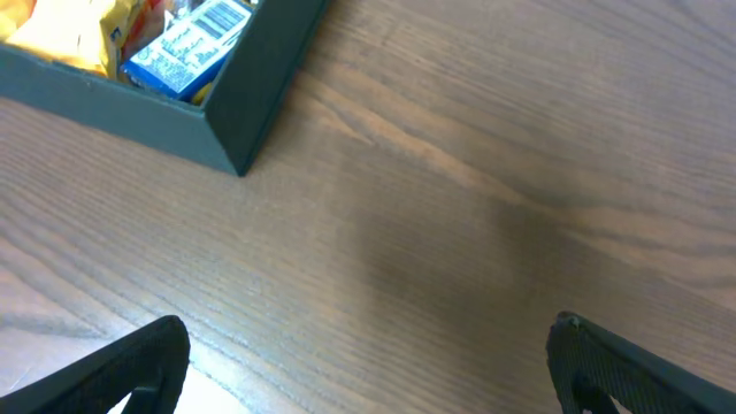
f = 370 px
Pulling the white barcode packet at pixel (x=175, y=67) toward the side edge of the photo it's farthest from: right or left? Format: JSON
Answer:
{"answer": "right"}
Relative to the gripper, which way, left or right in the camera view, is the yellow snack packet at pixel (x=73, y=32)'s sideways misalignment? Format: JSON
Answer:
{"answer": "left"}
